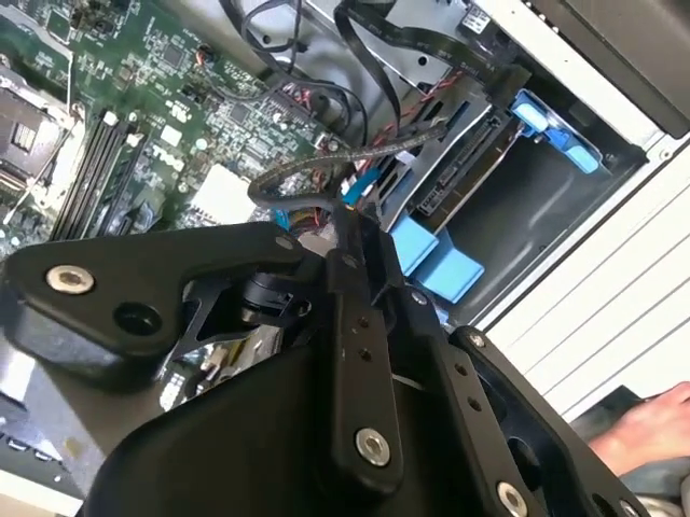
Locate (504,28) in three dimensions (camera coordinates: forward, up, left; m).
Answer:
(0.161, 0.087, -0.061)

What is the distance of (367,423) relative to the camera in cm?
6.9

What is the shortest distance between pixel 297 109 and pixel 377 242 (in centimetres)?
20.9

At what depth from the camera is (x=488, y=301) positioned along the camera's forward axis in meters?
0.229

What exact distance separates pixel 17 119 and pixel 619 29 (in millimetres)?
401

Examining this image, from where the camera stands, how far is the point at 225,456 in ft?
0.202

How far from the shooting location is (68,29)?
30.6cm

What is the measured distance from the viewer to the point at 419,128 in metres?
0.236

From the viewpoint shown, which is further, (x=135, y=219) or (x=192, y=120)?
(x=135, y=219)

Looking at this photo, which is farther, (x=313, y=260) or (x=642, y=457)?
(x=642, y=457)

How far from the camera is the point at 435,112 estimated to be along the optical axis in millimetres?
238

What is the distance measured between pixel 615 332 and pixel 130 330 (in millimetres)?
465

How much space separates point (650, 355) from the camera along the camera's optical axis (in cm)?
43.0

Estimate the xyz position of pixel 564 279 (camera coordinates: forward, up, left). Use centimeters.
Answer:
(39.1, -2.1, -20.4)

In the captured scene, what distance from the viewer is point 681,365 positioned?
0.558 meters

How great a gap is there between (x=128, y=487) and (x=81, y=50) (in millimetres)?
359

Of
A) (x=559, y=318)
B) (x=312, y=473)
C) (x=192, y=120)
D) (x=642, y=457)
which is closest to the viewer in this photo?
(x=312, y=473)

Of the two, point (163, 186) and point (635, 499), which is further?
point (163, 186)

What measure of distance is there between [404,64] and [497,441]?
0.211 metres

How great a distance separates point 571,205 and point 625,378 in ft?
1.089

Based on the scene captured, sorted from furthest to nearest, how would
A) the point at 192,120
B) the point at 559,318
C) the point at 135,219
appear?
the point at 559,318, the point at 135,219, the point at 192,120

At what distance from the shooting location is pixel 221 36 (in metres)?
0.315

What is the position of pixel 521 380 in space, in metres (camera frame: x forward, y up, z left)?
(0.108, -0.032, -0.045)
